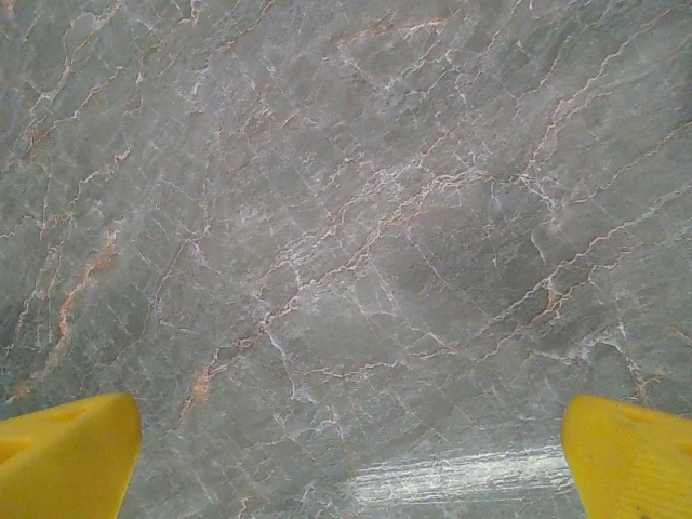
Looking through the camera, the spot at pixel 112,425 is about 84 mm away.
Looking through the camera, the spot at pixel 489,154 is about 174 mm away.
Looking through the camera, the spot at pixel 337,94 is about 192 mm away.
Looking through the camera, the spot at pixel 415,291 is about 193 mm away.
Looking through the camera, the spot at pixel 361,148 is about 192 mm away.
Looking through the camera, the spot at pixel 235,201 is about 219 mm away.
